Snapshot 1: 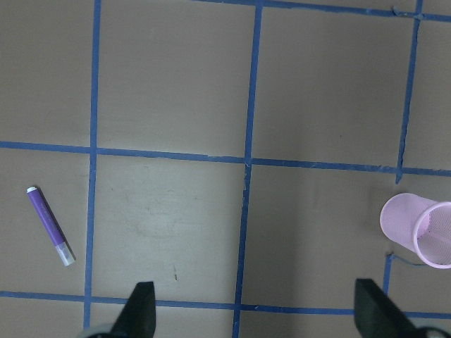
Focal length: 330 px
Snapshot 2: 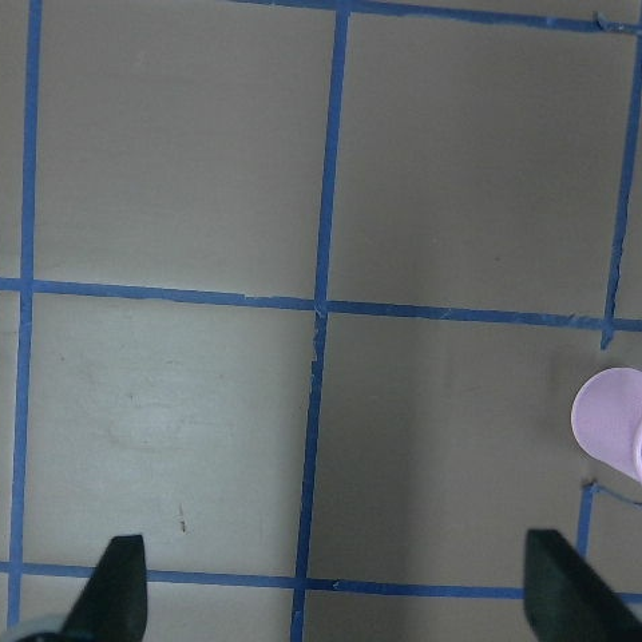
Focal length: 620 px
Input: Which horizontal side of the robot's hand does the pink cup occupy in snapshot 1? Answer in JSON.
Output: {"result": "right"}
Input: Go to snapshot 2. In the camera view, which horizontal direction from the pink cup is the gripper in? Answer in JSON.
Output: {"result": "left"}
